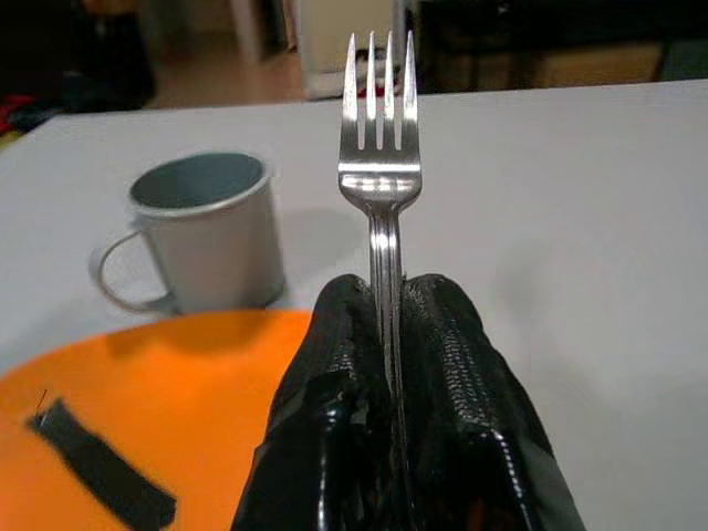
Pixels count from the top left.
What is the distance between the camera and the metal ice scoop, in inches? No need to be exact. not in frame
